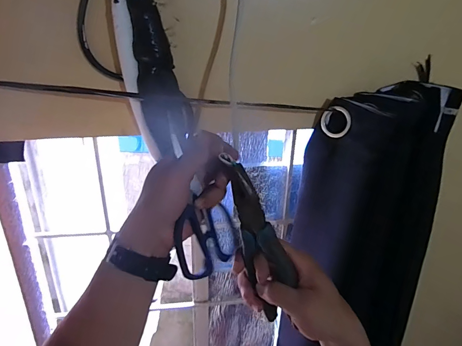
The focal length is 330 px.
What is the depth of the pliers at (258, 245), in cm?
35.4
